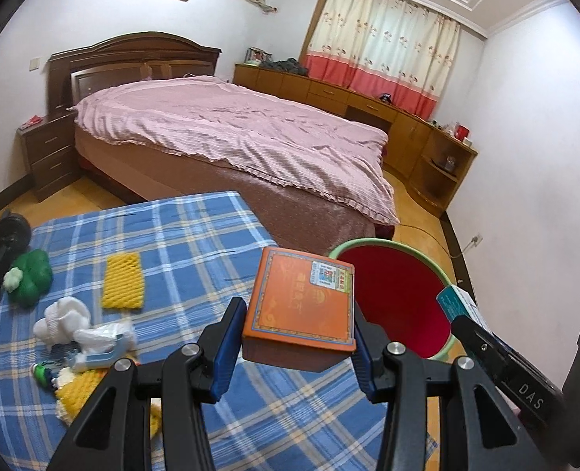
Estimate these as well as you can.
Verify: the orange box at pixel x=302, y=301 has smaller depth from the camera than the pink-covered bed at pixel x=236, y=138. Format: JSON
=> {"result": true}
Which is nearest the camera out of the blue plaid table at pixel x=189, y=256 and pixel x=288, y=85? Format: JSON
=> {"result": "blue plaid table at pixel x=189, y=256"}
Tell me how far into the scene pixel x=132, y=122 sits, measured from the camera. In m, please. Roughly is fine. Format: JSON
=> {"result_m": 0.94}
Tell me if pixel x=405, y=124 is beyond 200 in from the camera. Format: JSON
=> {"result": false}
